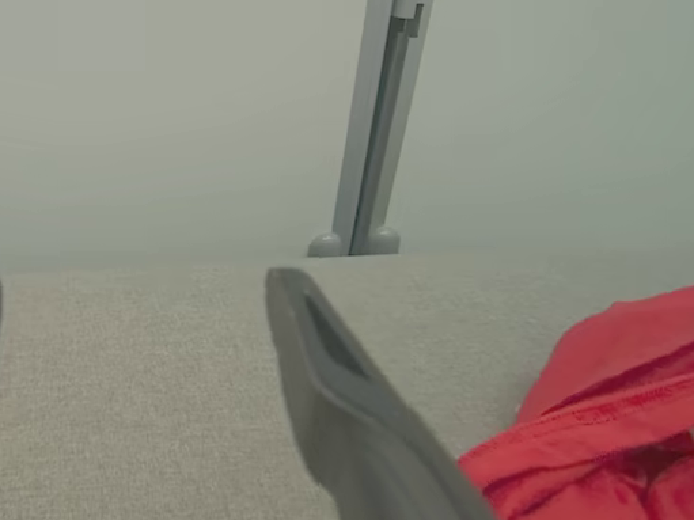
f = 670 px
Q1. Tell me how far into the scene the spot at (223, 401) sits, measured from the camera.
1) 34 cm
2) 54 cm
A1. 1

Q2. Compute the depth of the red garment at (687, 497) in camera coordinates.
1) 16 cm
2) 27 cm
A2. 2

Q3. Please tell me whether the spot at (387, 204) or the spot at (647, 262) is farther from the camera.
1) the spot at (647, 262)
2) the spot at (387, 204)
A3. 2

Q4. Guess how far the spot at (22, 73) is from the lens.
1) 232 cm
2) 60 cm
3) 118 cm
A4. 2

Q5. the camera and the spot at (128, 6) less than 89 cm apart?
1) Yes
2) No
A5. 1

